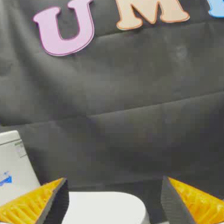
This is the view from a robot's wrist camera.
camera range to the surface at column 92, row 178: 82.2 centimeters
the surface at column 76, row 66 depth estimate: 80.7 centimeters
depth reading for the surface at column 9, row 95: 85.2 centimeters
